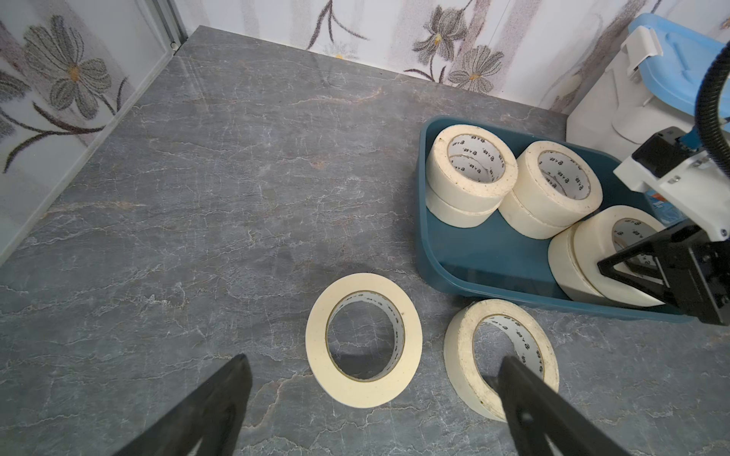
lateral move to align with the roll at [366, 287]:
left by 0.5 centimeters
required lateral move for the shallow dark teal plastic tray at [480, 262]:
right
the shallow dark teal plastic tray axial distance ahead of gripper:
22.9 centimeters
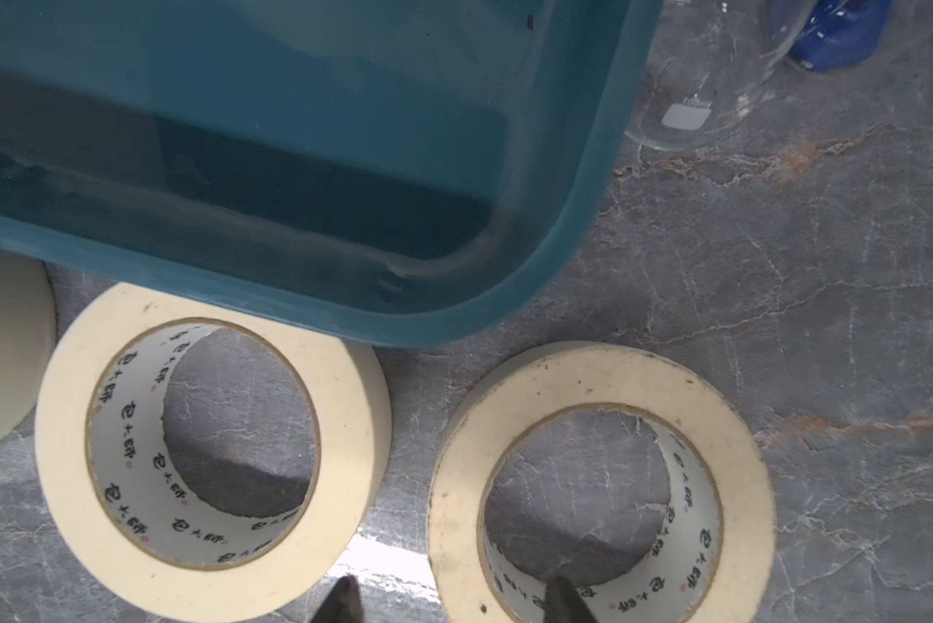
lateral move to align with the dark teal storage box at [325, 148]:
left by 5.0 centimeters
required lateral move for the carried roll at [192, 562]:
left
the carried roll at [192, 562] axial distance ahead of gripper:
4.4 centimeters
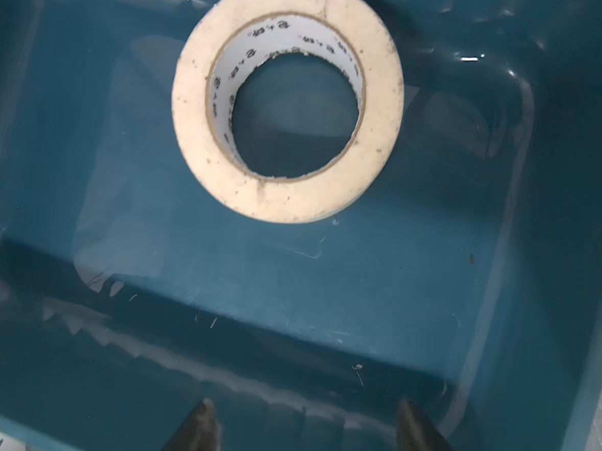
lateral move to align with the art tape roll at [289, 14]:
left by 0.7 centimeters
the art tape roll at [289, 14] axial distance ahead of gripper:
13.4 centimeters
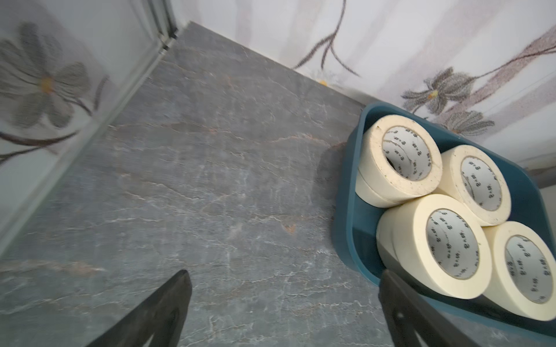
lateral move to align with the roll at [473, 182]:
right by 30.8 centimeters
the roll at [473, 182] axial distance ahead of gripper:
20.9 centimeters
